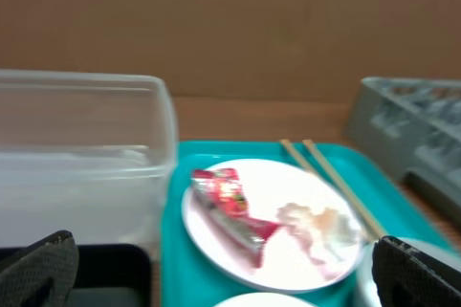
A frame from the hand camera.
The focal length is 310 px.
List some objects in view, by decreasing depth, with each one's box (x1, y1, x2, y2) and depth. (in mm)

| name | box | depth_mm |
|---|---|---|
| white plate | [182, 159, 362, 294] | 386 |
| wooden chopstick | [280, 140, 386, 238] | 343 |
| red candy wrapper | [192, 168, 279, 268] | 340 |
| crumpled clear plastic wrapper | [277, 203, 357, 274] | 281 |

